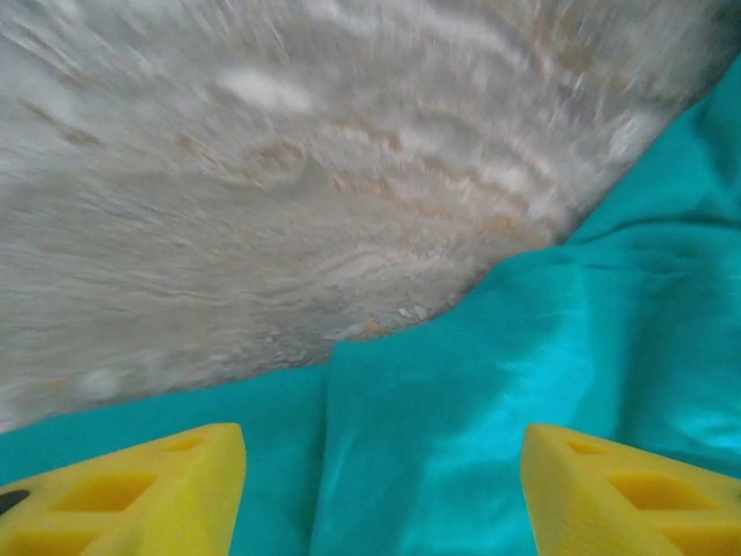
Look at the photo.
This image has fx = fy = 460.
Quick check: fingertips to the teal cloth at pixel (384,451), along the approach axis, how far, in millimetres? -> 25 millimetres
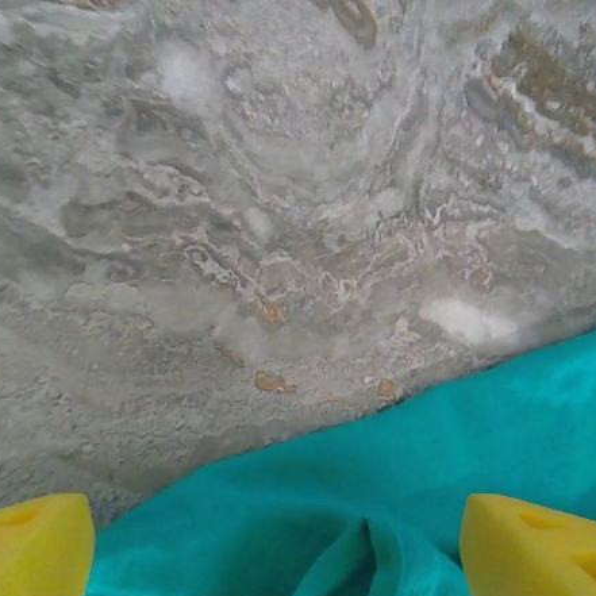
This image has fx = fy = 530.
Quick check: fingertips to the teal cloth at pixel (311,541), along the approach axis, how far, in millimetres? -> 25 millimetres
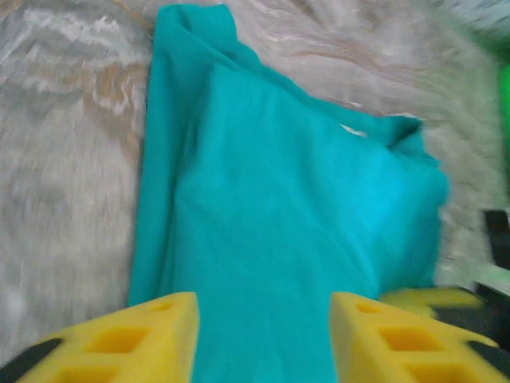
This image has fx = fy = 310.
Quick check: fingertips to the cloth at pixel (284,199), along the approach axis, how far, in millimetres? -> 79 millimetres
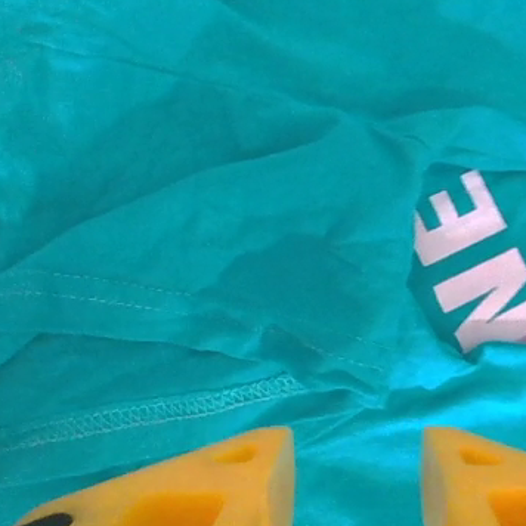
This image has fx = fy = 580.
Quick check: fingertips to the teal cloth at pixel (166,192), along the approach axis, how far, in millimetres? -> 97 millimetres
